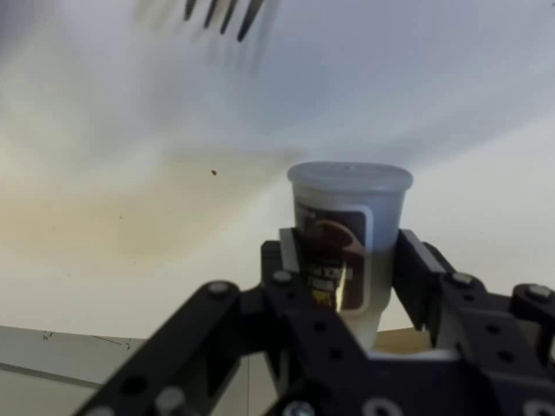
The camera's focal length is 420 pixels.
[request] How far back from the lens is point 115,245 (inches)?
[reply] ~10.2 in
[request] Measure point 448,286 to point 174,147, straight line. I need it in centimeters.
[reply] ~12.7 cm
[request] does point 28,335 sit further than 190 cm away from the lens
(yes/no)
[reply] no
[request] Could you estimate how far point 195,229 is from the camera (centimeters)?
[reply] ~24.5 cm
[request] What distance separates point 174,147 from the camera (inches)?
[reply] ~7.5 in
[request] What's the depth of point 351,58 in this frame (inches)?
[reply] ~6.1 in
